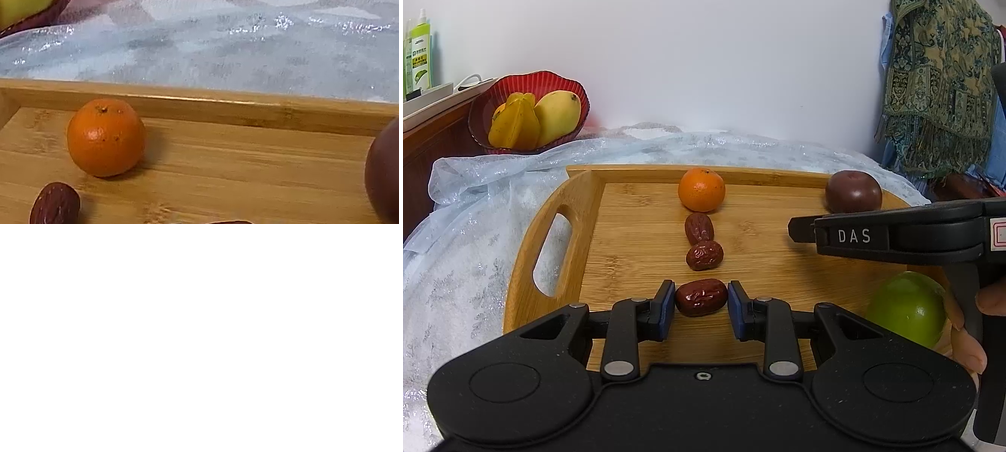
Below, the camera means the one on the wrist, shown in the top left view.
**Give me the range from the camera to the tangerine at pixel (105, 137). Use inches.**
Around 8.7 in.

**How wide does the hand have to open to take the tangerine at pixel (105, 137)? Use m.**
Something like 0.042 m.

